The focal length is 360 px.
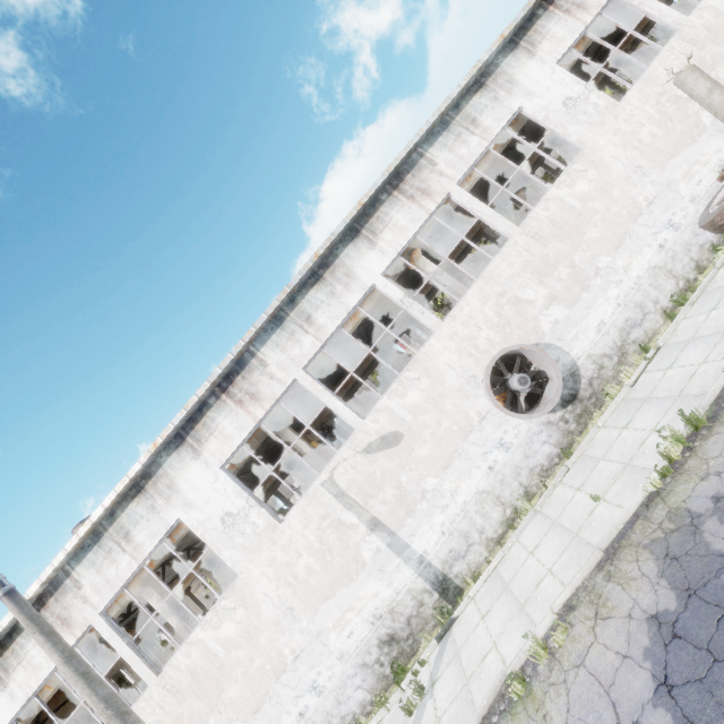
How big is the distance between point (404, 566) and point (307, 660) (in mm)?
3930

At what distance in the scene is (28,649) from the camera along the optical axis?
1121 cm

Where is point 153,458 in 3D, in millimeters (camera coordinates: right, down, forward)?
(-6748, 3127, 11703)

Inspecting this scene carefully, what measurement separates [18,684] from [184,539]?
1282 centimetres

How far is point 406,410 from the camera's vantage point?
11461 millimetres

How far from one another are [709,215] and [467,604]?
10547 millimetres

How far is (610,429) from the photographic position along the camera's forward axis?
32.4ft

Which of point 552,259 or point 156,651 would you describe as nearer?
point 552,259

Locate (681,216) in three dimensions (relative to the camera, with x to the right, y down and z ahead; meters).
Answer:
(10.35, -4.71, 11.73)

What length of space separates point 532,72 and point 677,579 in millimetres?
15389

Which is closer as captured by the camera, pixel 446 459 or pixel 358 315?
pixel 446 459

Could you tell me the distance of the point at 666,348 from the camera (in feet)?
33.6

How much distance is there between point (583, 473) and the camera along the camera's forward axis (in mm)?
9555

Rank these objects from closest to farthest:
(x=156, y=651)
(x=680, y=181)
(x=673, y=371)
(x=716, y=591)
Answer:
(x=716, y=591)
(x=673, y=371)
(x=680, y=181)
(x=156, y=651)

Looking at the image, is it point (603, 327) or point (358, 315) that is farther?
point (358, 315)

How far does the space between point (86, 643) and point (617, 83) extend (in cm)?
6198

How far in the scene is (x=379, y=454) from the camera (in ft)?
37.2

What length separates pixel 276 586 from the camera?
11.0 metres

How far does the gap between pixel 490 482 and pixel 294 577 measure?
661 cm

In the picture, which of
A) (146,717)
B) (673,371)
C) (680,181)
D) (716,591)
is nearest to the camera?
(716,591)

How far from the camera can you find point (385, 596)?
10.8m

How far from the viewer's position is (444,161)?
12539mm

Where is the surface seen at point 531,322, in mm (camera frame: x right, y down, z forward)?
(5409, -1248, 11578)
